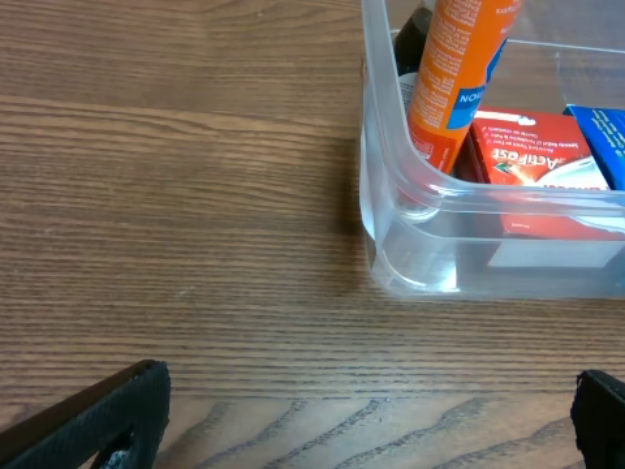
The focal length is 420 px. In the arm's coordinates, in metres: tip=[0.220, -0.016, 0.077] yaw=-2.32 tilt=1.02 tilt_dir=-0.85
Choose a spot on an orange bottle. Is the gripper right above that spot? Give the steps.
Orange bottle: at (455, 72)
Going straight down, the gripper lands at: (330, 435)
Error right in the image: about 0.032 m
Error up in the image: about 0.117 m
Image right, in the arm's axes = (cos(yaw), sin(yaw)) = (cos(-2.32), sin(-2.32)) = (-0.681, -0.732)
Image up, in the arm's axes = (-sin(yaw), cos(yaw)) = (0.732, -0.681)
Move = error right * image right + error up * image up = 0.032 * (-0.681, -0.732) + 0.117 * (0.732, -0.681) = (0.064, -0.103) m
Target = tip + move = (0.220, -0.016) + (0.064, -0.103) = (0.284, -0.119) m
Length of the move = sqrt(0.064^2 + (-0.103)^2) = 0.121 m
Lined up (within 0.02 m)? 0.121 >= 0.02, so no
